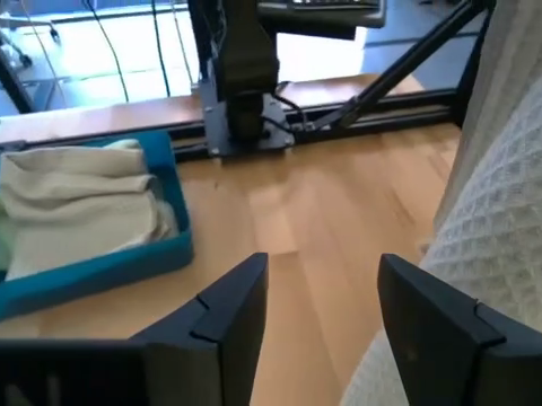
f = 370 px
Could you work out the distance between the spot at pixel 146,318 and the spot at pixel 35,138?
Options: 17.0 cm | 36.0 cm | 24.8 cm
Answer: 36.0 cm
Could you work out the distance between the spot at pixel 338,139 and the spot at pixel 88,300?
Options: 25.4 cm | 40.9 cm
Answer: 40.9 cm
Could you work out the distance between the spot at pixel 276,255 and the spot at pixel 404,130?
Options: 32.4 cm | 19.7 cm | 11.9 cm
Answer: 32.4 cm
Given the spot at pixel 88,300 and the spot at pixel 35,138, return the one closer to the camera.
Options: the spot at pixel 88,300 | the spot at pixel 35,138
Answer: the spot at pixel 88,300
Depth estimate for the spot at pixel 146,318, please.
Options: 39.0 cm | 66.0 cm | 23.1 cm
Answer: 39.0 cm
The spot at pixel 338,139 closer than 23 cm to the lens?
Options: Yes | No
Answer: No
